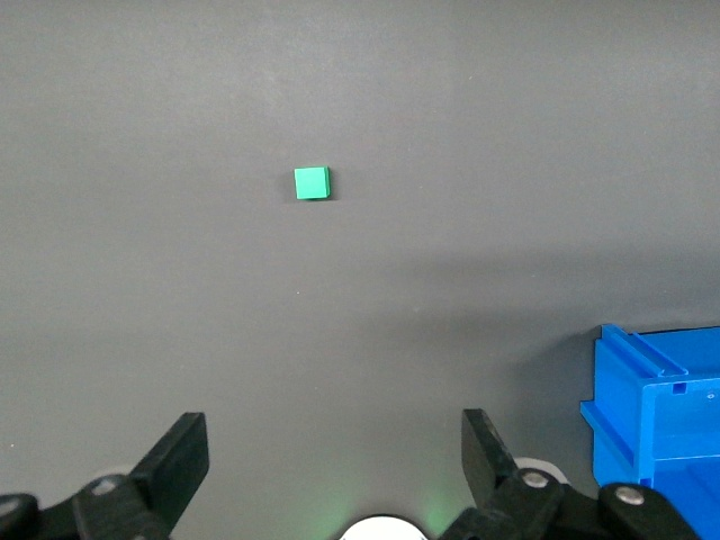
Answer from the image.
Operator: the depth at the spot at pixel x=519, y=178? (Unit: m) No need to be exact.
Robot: 0.54
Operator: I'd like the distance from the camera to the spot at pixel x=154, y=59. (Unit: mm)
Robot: 520
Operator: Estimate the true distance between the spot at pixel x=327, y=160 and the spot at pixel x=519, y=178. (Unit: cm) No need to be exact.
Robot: 24
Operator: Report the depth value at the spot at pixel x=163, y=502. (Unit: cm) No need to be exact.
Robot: 12
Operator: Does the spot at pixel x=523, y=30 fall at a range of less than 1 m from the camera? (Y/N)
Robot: Y
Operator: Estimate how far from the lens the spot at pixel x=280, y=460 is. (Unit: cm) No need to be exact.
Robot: 66
